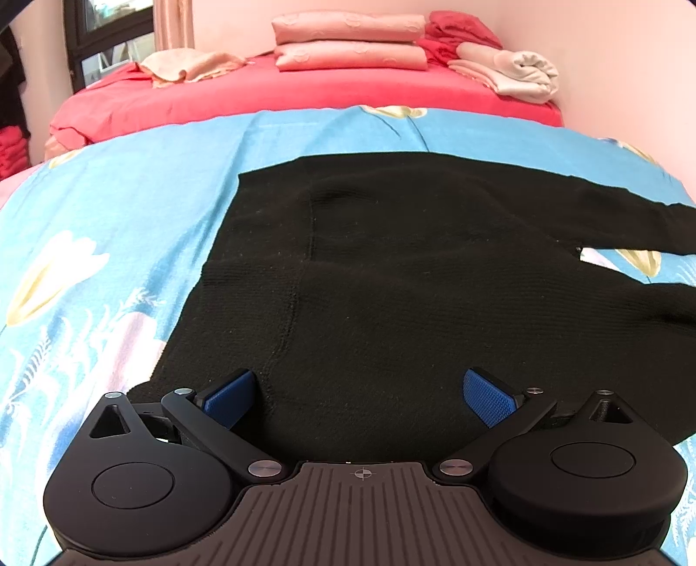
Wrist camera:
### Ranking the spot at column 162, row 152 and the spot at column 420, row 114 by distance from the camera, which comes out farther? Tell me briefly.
The spot at column 420, row 114 is further away.

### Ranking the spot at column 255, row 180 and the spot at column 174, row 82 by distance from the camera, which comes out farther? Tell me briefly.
The spot at column 174, row 82 is further away.

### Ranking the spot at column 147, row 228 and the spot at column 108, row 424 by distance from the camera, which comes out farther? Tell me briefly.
The spot at column 147, row 228 is further away.

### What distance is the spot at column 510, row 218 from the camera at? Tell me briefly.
Somewhere near 221mm.

